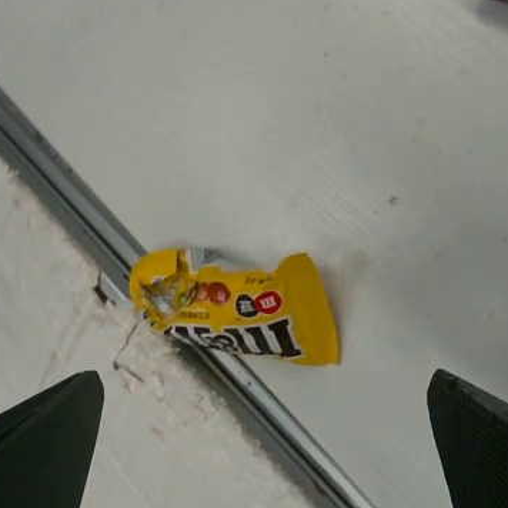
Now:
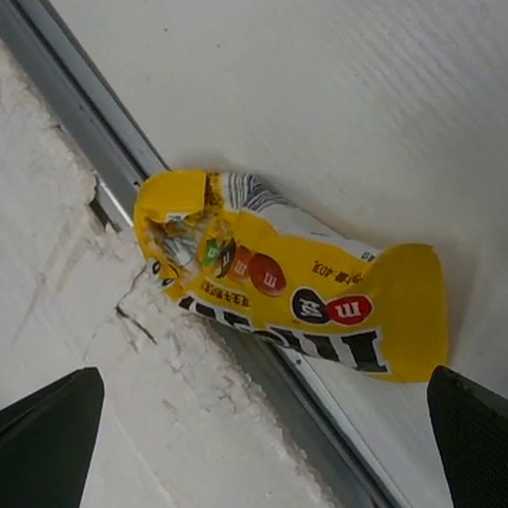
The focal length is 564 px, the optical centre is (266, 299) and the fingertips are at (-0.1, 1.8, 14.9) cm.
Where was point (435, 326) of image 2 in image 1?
[323, 312]
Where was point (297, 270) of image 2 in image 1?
[236, 284]
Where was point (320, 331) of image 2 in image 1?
[254, 323]
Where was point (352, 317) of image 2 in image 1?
[271, 307]
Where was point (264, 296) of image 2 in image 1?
[218, 307]
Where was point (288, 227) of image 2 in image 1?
[229, 267]
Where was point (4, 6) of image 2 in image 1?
[31, 172]
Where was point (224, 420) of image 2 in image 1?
[198, 428]
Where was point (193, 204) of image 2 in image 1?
[169, 269]
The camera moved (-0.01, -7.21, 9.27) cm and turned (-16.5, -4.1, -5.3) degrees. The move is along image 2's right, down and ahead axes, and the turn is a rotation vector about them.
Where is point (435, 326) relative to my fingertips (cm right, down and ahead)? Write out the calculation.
Match in image 1: (323, 312)
Lens distortion: small
Without the rotation = (323, 312) rotated by (16.5, 4.1, 5.3) degrees = (373, 153)
Parallax in y = 153 − 326 = -173 px
Pixels from centre = 153 − 299 = -146 px
Depth = (focal length × move down − pixels from centre × move ahead) / parallax = (564 × (-7.21) − (-146) × 9.27) / (-173) = (-4066.44 − (-1353.42)) / (-173) = -2713.02 / (-173) = 15.7 cm
Right of the camera = (x − centre x) × depth / focal length = (435 − 266) × 15.7 / 564 = 4.7 cm
Down from the camera = (y − centre y) × depth / focal length = (326 − 299) × 15.7 / 564 = 0.8 cm
Offset = (right, down, depth) − fingertips = (4.7, 0.8, 15.7) − (-0.1, 1.8, 14.9) = (4.8, -1.0, 0.8) cm
Between the fingers? maybe
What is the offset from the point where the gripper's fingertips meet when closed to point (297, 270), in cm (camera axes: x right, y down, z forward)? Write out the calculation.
Match in image 1: (236, 284)
Lens distortion: small
Without the rotation = (236, 284) rotated by (16.5, 4.1, 5.3) degrees = (286, 115)
Parallax in y = 115 − 270 = -155 px
Pixels from centre = 115 − 299 = -184 px
Depth = (focal length × move down − pixels from centre × move ahead) / parallax = (564 × (-7.21) − (-184) × 9.27) / (-155) = (-4066.44 − (-1705.68)) / (-155) = -2360.76 / (-155) = 15.2 cm
Right of the camera = (x − centre x) × depth / focal length = (297 − 266) × 15.2 / 564 = 0.8 cm
Down from the camera = (y − centre y) × depth / focal length = (270 − 299) × 15.2 / 564 = -0.8 cm
Offset = (right, down, depth) − fingertips = (0.8, -0.8, 15.2) − (-0.1, 1.8, 14.9) = (0.9, -2.6, 0.3) cm
Between the fingers? no
